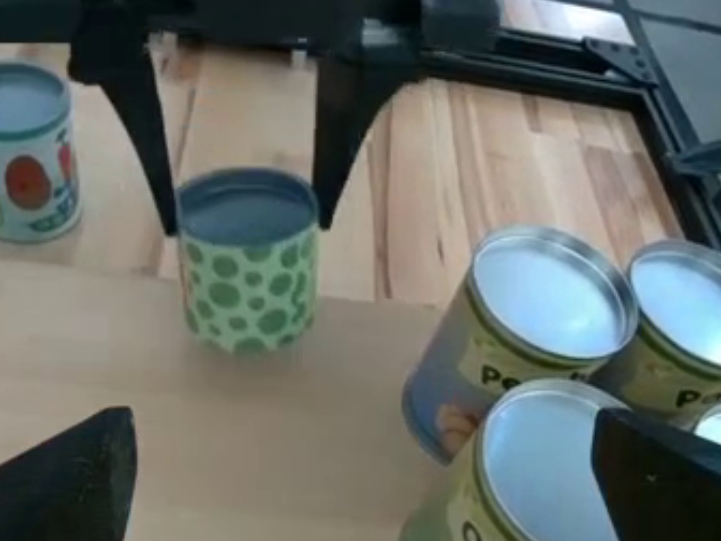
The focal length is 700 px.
When the surface at 509,211 and the surface at 672,320 are compared by distance to the camera, the closer is the surface at 672,320.
Relative to the camera, the surface at 586,228 sits at a depth of fifty-four centimetres.
The camera depth at the surface at 692,475 is nine centimetres.
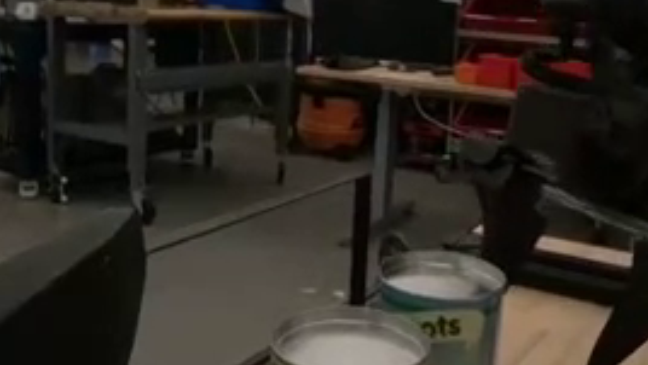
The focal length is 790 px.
When the surface at 112,194 and the surface at 238,308 are compared by distance to the camera, the closer is the surface at 238,308.
Relative to the camera, the surface at 226,247 sits at a depth of three hundred twenty-three centimetres.
The camera depth at the surface at 412,184 is three hundred seventy-seven centimetres.
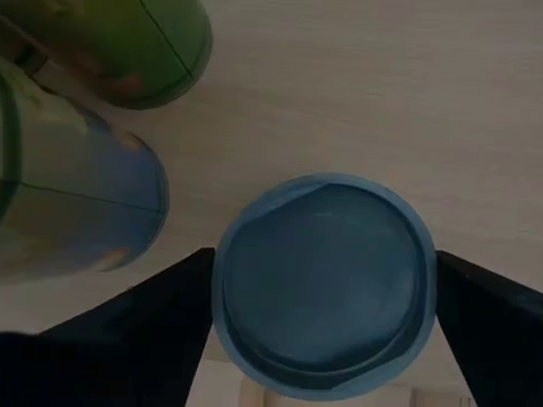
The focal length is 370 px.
When the surface at 310,41 and the surface at 394,211 are compared by distance to the camera, the closer is the surface at 394,211.
Relative to the camera, the surface at 80,296 sits at a depth of seventeen centimetres.
The camera depth at the surface at 522,327 is seven centimetres.
